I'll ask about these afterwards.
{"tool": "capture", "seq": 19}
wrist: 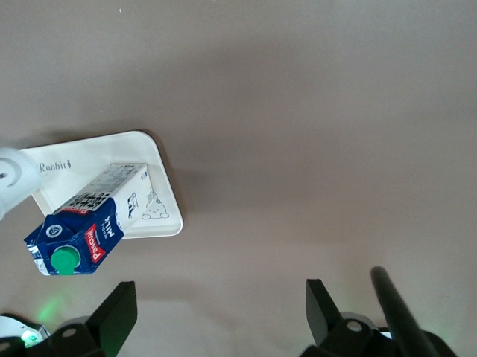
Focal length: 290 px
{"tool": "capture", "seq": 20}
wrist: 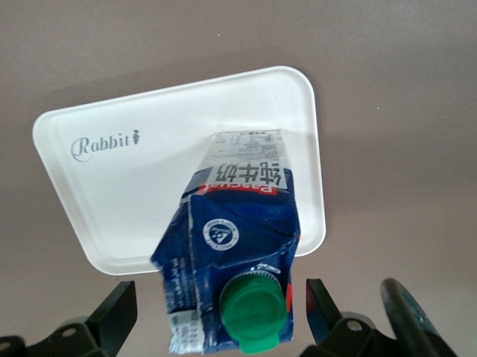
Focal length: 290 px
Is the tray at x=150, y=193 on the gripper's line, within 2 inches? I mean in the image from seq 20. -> No
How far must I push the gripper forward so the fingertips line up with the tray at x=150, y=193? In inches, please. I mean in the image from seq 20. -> 7.1 inches
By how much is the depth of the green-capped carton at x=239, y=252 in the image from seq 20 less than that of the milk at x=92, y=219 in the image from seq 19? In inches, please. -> 9.7 inches
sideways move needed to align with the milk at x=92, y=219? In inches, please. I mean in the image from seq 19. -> 7.2 inches left
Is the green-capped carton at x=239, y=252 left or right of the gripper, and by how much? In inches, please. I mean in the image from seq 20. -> 0.4 inches right
